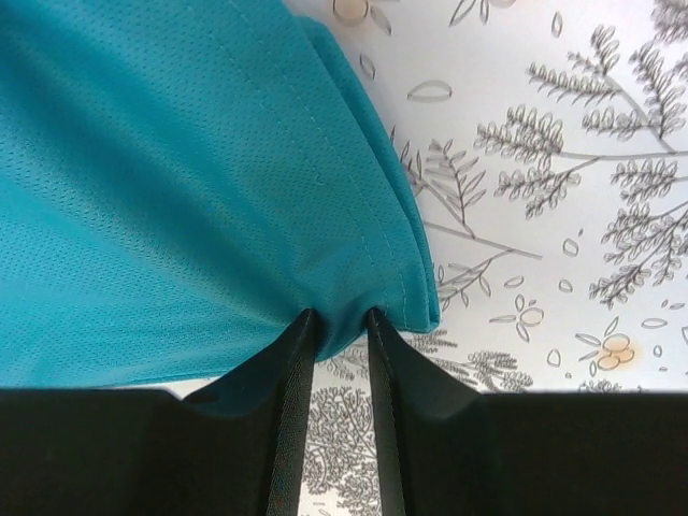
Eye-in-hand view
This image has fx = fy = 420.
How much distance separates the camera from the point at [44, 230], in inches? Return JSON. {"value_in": 5.1}
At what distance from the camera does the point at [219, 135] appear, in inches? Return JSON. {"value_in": 4.6}
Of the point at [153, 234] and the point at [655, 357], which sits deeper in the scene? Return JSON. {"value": "point at [655, 357]"}
